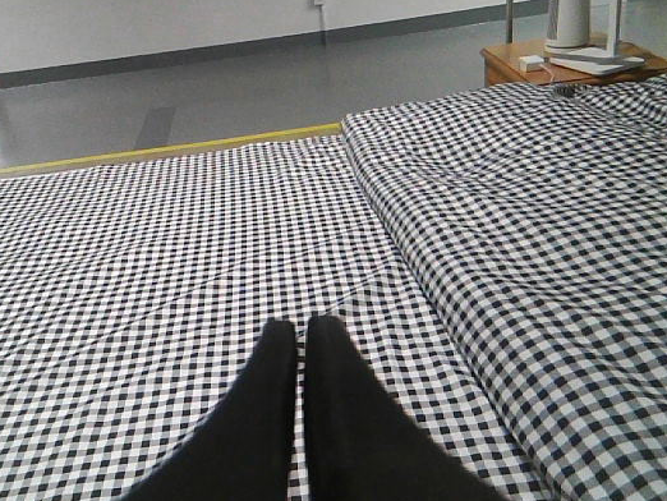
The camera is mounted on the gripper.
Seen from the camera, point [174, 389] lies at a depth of 79.7 cm.
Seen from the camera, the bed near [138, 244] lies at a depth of 114.6 cm.
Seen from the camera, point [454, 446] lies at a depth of 68.7 cm.
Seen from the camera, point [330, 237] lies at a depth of 109.4 cm.
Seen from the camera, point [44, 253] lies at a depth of 115.5 cm.
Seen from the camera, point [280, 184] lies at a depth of 131.2 cm.
